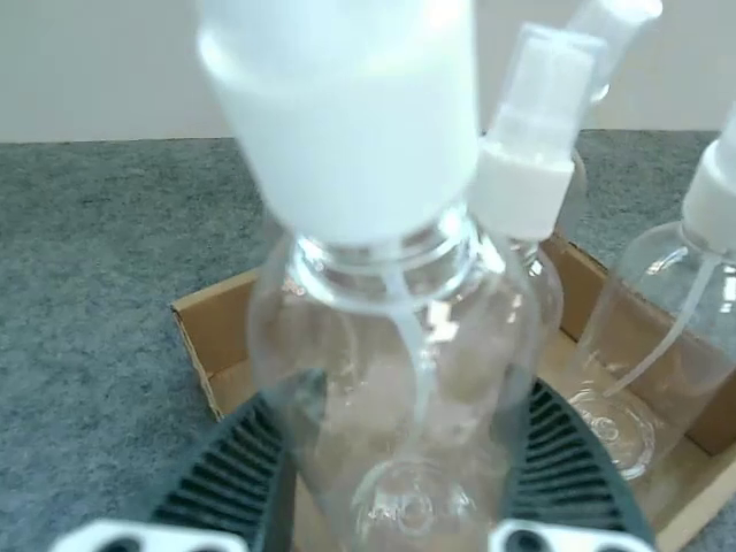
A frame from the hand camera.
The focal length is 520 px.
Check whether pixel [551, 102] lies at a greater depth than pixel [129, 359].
No.
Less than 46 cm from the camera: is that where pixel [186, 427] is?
Yes.
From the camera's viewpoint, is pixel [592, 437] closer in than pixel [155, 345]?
Yes.
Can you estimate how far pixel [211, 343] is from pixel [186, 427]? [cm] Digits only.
3.3
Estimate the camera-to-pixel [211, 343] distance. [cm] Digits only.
20.2
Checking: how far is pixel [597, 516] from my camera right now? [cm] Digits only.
8.1
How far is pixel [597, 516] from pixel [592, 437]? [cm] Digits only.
1.7
